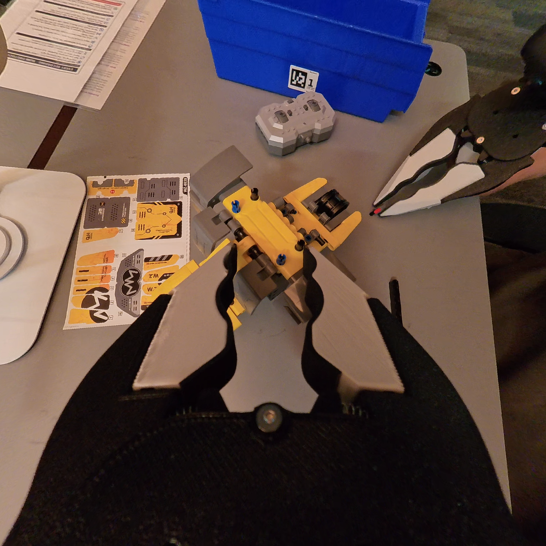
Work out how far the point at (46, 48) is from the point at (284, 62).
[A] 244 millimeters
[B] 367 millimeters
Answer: B
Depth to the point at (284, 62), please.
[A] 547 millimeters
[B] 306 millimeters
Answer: B
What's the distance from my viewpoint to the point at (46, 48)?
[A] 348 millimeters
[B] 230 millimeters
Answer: A
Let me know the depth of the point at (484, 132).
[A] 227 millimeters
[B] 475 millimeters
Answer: A
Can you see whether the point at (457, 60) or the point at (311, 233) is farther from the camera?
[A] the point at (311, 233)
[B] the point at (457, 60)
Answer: B
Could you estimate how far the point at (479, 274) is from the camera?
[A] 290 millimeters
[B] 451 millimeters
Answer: A
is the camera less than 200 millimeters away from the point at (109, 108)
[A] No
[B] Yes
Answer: A
